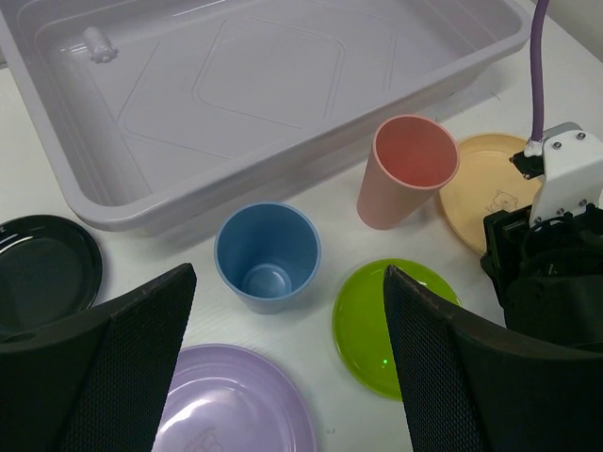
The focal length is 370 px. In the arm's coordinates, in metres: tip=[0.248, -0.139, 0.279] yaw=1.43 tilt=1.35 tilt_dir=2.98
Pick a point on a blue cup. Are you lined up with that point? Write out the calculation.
Blue cup: at (266, 255)
Where the gripper would land, going straight down: (271, 359)
Error right in the picture ≈ -0.011 m
Error up in the picture ≈ 0.106 m
Picture right, in the arm's axes = (cos(yaw), sin(yaw)) = (cos(1.43), sin(1.43)) = (0.140, 0.990)
Picture up, in the arm's axes = (-sin(yaw), cos(yaw)) = (-0.990, 0.140)
Move = error right × picture right + error up × picture up = -0.011 × (0.140, 0.990) + 0.106 × (-0.990, 0.140) = (-0.106, 0.004) m
Target = tip + move = (0.248, -0.139) + (-0.106, 0.004) = (0.142, -0.135) m
Length of the move = √((-0.106)² + 0.004²) = 0.106 m
Lined up (within 0.02 m)? 0.106 ≥ 0.02, so no
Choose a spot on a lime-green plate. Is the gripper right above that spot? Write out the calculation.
Lime-green plate: at (377, 325)
Where the gripper would land, going straight down: (271, 359)
Error right in the picture ≈ 0.115 m
Error up in the picture ≈ 0.037 m
Picture right, in the arm's axes = (cos(yaw), sin(yaw)) = (cos(1.43), sin(1.43)) = (0.140, 0.990)
Picture up, in the arm's axes = (-sin(yaw), cos(yaw)) = (-0.990, 0.140)
Move = error right × picture right + error up × picture up = 0.115 × (0.140, 0.990) + 0.037 × (-0.990, 0.140) = (-0.021, 0.119) m
Target = tip + move = (0.248, -0.139) + (-0.021, 0.119) = (0.227, -0.020) m
Length of the move = √((-0.021)² + 0.119²) = 0.121 m
Lined up (within 0.02 m)? 0.121 ≥ 0.02, so no
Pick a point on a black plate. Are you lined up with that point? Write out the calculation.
Black plate: at (42, 273)
Where the gripper would land, going straight down: (271, 359)
Error right in the picture ≈ -0.251 m
Error up in the picture ≈ 0.079 m
Picture right, in the arm's axes = (cos(yaw), sin(yaw)) = (cos(1.43), sin(1.43)) = (0.140, 0.990)
Picture up, in the arm's axes = (-sin(yaw), cos(yaw)) = (-0.990, 0.140)
Move = error right × picture right + error up × picture up = -0.251 × (0.140, 0.990) + 0.079 × (-0.990, 0.140) = (-0.113, -0.237) m
Target = tip + move = (0.248, -0.139) + (-0.113, -0.237) = (0.135, -0.376) m
Length of the move = √((-0.113)² + (-0.237)²) = 0.263 m
Lined up (within 0.02 m)? 0.263 ≥ 0.02, so no
